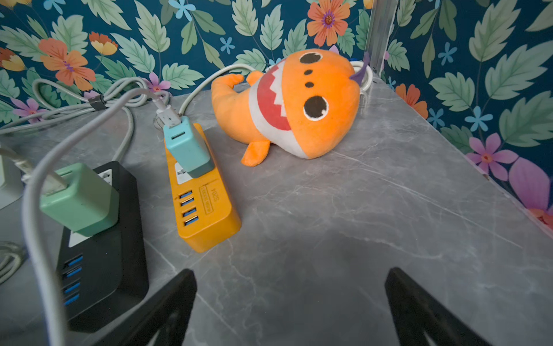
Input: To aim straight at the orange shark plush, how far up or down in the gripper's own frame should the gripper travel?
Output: 5.6cm up.
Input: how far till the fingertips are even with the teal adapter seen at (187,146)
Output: 9.5cm.
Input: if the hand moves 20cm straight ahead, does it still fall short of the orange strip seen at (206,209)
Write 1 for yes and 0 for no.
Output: 0
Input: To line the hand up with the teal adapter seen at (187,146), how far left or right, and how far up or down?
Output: 8.7cm to the left, 2.9cm up.
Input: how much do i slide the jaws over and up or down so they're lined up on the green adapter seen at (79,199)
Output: 15.6cm to the left, 0.4cm up.
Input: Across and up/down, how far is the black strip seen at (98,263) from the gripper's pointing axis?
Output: 15.0cm to the left, 4.4cm down.
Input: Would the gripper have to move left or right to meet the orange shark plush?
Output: Right.
